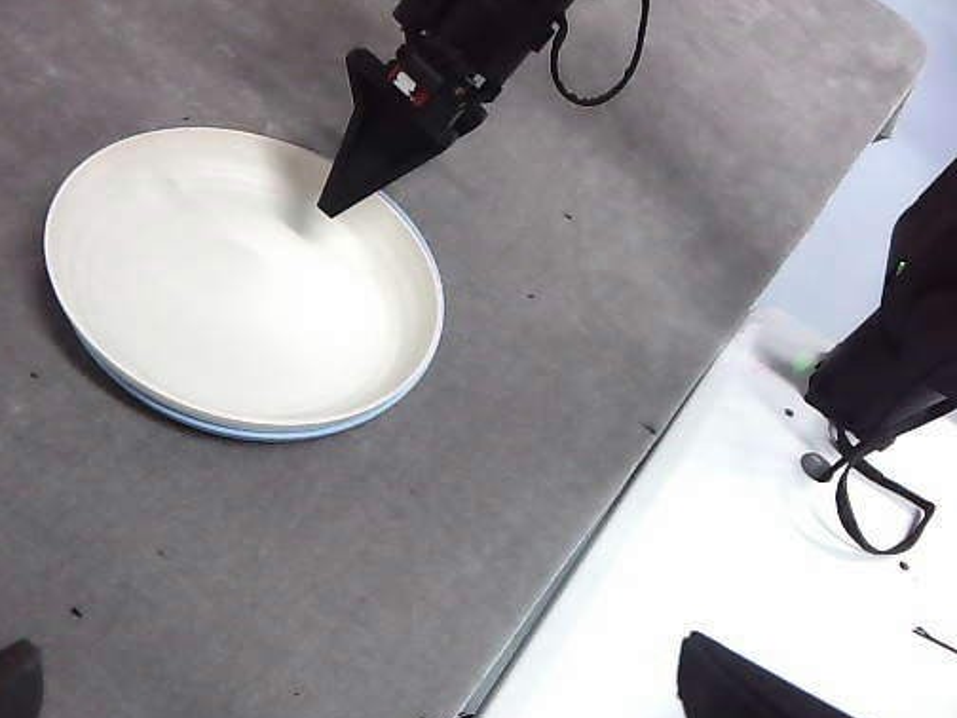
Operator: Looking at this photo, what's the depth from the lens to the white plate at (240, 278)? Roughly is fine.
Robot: Around 47cm.
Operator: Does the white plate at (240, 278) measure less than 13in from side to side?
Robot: yes
